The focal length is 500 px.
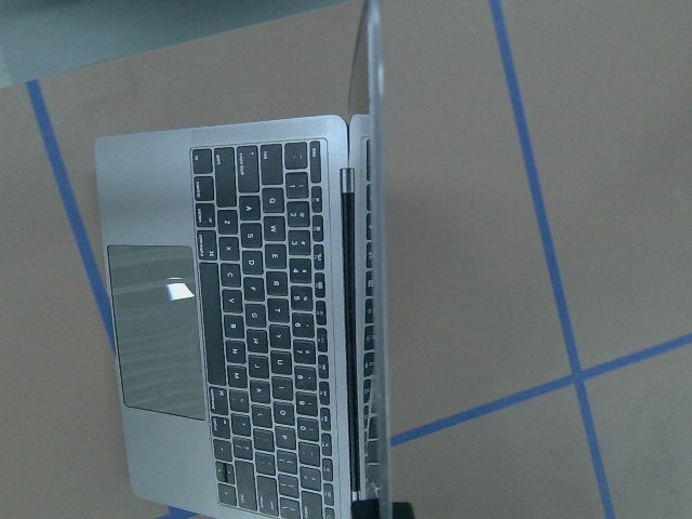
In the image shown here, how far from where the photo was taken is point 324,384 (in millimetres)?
338

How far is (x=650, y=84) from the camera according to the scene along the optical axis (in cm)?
46.9

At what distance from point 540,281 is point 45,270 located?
44.2cm

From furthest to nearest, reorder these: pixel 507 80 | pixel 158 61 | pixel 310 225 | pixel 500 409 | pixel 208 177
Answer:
pixel 500 409, pixel 507 80, pixel 158 61, pixel 208 177, pixel 310 225

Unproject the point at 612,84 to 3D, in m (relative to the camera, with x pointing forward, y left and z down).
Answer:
(0.465, -0.247, -0.164)

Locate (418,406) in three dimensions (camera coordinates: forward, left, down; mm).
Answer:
(474, -69, 136)

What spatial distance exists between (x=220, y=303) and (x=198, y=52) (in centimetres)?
21.8

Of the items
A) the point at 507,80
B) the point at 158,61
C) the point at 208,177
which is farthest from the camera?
the point at 507,80

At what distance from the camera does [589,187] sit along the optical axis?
0.47m

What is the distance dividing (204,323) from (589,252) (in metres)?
0.36

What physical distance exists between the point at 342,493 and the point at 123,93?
361 mm

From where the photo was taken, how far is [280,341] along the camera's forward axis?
34.7 centimetres

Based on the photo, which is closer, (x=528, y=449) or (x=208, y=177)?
(x=208, y=177)

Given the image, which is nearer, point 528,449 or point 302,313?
point 302,313

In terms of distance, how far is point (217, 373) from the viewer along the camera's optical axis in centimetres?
37.6

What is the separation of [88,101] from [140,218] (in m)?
0.12

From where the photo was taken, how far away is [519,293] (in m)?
0.47

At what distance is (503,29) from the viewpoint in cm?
44.8

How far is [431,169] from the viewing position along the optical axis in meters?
0.45

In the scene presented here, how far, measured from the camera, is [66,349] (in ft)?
1.43

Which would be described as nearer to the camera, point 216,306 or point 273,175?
point 273,175

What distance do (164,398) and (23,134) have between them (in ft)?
0.81

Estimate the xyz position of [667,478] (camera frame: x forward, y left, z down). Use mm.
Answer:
(510, -329, 222)
